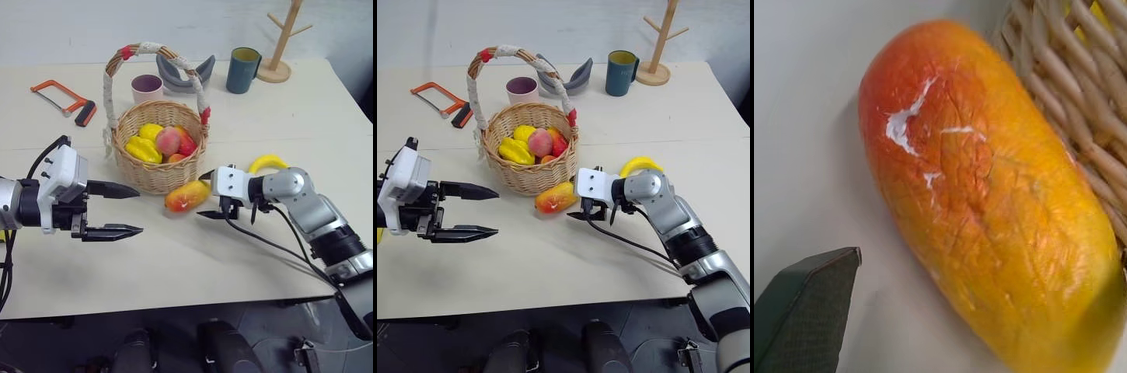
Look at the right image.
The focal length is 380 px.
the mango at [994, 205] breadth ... 1.8 in
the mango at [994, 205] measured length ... 4.0 in
